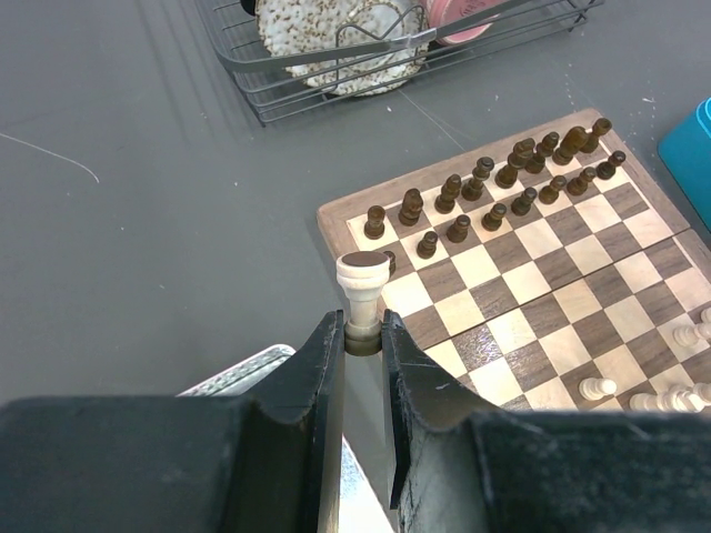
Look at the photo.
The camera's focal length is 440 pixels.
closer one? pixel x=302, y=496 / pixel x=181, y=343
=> pixel x=302, y=496
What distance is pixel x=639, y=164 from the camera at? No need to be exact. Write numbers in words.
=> thirty-nine centimetres
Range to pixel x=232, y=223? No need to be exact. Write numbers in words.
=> thirty-eight centimetres
